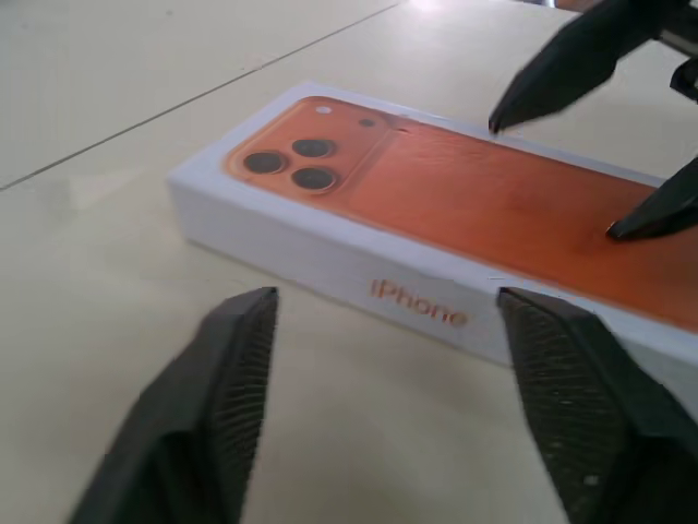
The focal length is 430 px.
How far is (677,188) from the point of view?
13.2 cm

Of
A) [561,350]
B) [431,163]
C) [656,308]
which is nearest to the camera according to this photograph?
[561,350]

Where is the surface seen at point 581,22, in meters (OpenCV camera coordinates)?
(0.082, -0.086, 0.150)

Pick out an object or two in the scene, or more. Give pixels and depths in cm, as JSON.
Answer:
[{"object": "white box", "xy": [328, 258], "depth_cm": 14.3}]

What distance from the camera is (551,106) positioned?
6.26 inches

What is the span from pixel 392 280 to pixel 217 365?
0.079 m

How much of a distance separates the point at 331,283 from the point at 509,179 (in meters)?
0.081

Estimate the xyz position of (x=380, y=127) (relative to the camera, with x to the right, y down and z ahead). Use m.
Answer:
(0.013, -0.060, 0.189)

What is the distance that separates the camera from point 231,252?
165 millimetres

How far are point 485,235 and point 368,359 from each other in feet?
0.181

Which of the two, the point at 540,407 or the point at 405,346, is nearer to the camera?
the point at 540,407

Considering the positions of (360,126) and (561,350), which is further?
(360,126)

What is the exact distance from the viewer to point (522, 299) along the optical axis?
0.094 metres

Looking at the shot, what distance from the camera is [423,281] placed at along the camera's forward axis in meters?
0.130

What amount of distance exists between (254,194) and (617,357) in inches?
4.60

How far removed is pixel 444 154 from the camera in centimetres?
17.6

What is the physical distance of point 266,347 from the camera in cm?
8.6

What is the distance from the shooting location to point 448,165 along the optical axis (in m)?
0.171
